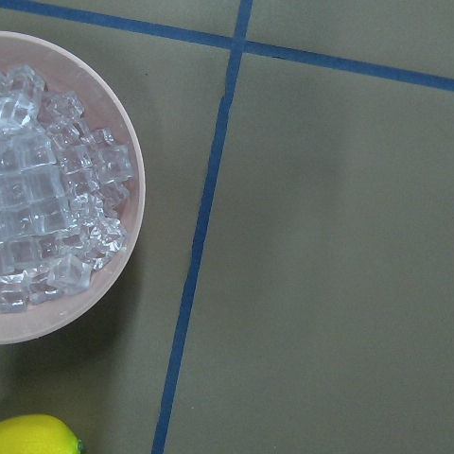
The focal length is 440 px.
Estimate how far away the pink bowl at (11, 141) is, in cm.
28.2
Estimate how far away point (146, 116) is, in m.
0.374
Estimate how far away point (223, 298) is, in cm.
37.4
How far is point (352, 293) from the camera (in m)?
0.371
